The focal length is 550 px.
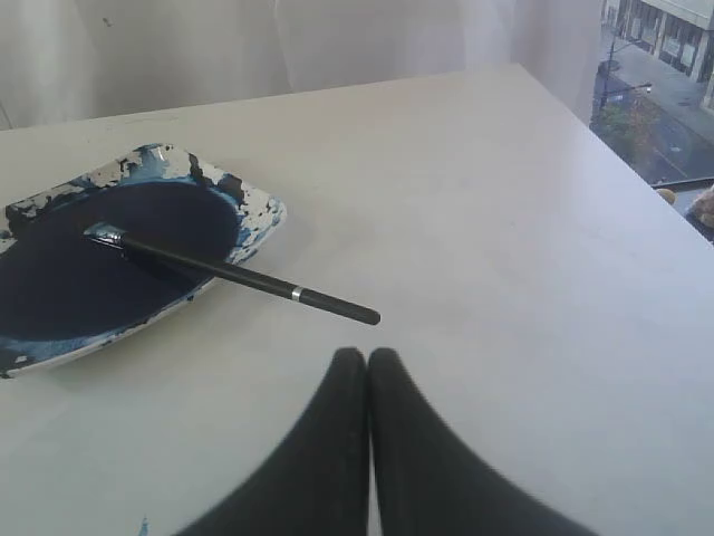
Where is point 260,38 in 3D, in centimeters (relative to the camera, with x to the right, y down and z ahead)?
(-12.9, -27.4, 73.7)

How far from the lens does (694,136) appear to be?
208.4cm

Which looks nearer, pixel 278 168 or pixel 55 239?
pixel 55 239

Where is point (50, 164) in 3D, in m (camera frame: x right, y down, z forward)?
(-0.338, -0.088, 0.612)

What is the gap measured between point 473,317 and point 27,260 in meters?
0.351

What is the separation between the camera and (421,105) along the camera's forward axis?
0.650 m

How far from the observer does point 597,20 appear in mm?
761

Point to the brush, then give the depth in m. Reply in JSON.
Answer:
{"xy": [252, 276], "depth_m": 0.356}

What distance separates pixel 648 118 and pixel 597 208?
2087 mm

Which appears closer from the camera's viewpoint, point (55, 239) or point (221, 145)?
point (55, 239)

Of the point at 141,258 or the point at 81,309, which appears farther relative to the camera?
the point at 141,258

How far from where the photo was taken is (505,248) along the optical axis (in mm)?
410

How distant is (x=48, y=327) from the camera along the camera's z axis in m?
0.374

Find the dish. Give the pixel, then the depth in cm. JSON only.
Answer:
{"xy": [259, 210], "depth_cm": 45.5}

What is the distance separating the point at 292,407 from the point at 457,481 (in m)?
0.253

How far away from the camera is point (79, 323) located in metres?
0.375

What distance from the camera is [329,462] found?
76mm

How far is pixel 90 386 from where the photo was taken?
337 millimetres

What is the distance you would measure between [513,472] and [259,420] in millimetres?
135
